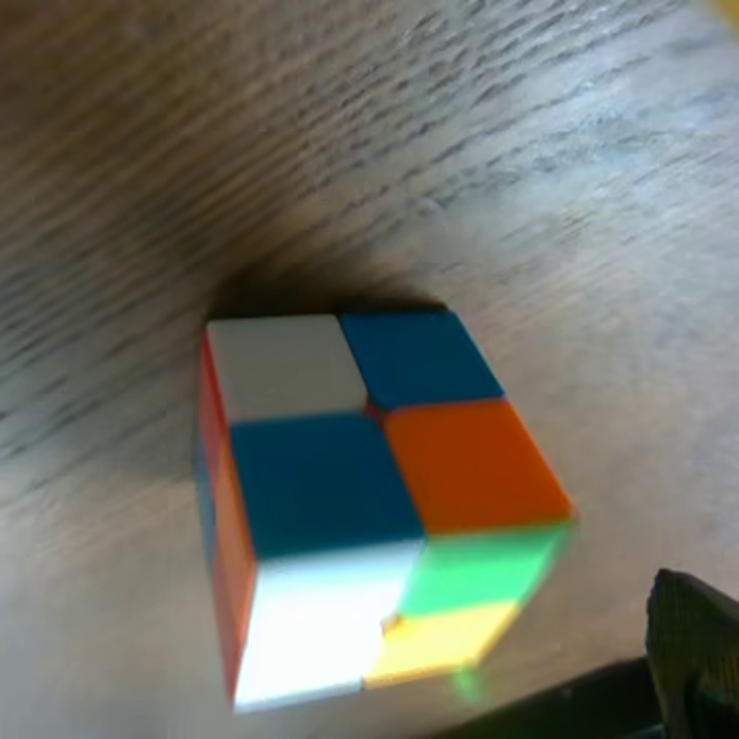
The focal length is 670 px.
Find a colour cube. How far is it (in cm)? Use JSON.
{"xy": [386, 506], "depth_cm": 9.4}
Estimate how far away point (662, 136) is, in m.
0.113
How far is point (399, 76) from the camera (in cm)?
9.6
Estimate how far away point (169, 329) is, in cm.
12.0
